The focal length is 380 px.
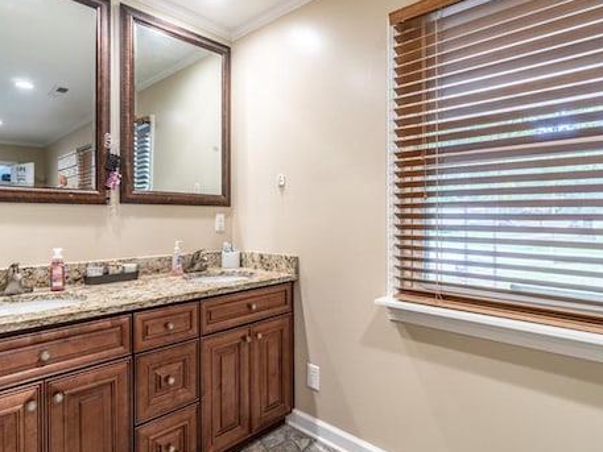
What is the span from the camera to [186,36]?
223 centimetres

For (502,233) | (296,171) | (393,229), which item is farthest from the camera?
(296,171)

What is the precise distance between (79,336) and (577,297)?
1.75m

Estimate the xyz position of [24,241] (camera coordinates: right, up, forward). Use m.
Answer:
(-1.28, -0.07, 1.61)

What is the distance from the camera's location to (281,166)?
2270 millimetres

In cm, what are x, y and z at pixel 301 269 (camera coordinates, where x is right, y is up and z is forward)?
(-1, -25, 221)

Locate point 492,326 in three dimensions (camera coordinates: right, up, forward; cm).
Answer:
(71, -38, 154)

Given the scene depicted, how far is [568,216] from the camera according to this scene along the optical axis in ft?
4.74

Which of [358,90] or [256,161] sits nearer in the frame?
[358,90]

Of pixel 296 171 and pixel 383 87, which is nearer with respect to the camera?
pixel 383 87

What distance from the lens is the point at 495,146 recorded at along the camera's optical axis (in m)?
1.57

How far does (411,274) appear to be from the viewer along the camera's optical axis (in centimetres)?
183

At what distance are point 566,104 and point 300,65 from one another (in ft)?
4.20

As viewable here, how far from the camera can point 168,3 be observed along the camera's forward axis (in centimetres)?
208

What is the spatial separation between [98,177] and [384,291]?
1539mm

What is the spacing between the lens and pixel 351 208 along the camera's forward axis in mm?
1976

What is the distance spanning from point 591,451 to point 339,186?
1371 mm

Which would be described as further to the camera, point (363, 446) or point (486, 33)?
point (363, 446)

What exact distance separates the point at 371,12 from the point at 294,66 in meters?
0.50

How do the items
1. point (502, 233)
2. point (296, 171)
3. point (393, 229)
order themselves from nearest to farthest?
point (502, 233) < point (393, 229) < point (296, 171)

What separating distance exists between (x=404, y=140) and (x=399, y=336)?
2.97 ft

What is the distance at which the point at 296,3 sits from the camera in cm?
214

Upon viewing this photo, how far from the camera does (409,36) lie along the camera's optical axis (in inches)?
69.5
